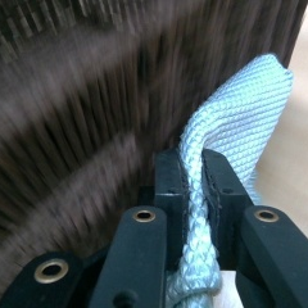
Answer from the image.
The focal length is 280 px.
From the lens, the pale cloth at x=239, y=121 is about 5 inches away.
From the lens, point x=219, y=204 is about 3 inches away.
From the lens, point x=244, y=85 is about 5 inches away.
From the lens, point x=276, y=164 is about 7 inches away.
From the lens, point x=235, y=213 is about 3 inches away.
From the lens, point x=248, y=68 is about 6 inches away.
